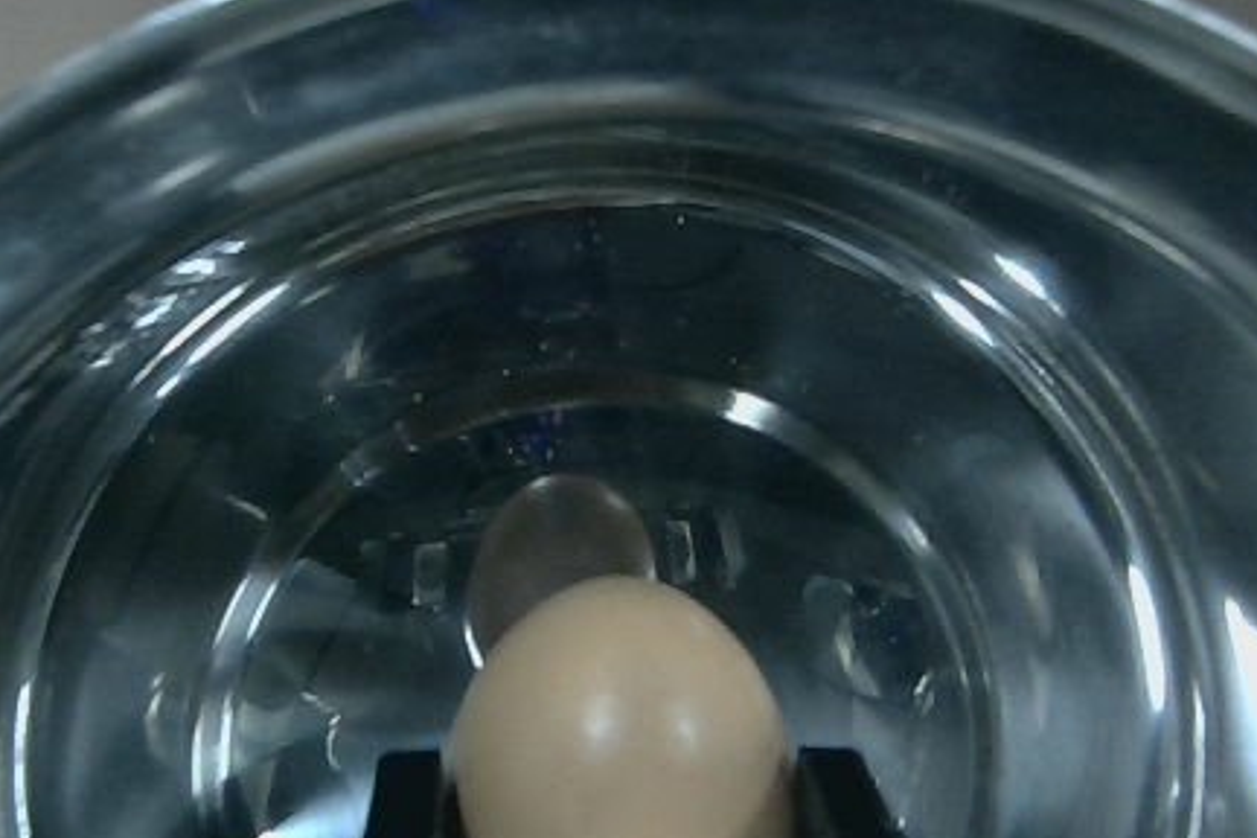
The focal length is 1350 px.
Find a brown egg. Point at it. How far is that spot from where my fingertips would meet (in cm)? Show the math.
Where the fingertips would meet: pixel (615, 834), depth ≈ 16.0 cm
Brown egg: pixel (615, 755), depth ≈ 14.7 cm
Ahead = object depth - fingertip depth = 14.7 - 16.0 = -1.3 cm
Right of the fingertips ≈ -0.1 cm
Down from the fingertips ≈ -1.4 cm
Total distance = sqrt(ahead^2 + right^2 + down^2) = sqrt((-1.3)^2 + (-0.1)^2 + (-1.4)^2) = 1.9 cm
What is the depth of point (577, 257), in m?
0.200
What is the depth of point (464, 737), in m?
0.156
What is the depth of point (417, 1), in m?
0.155
